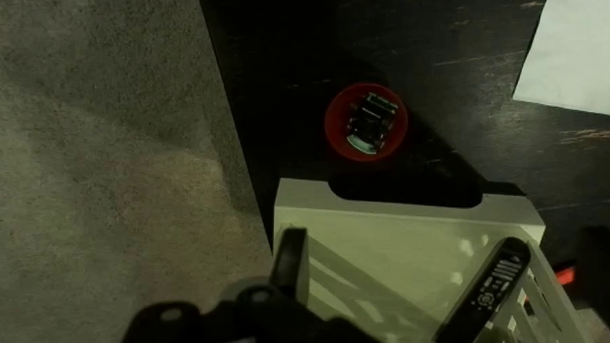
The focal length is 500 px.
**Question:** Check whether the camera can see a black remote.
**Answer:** yes

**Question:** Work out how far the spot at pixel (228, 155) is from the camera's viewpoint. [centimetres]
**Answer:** 132.0

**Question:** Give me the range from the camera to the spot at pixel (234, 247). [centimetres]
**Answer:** 145.2

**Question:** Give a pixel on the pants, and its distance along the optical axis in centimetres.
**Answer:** can't see any pants

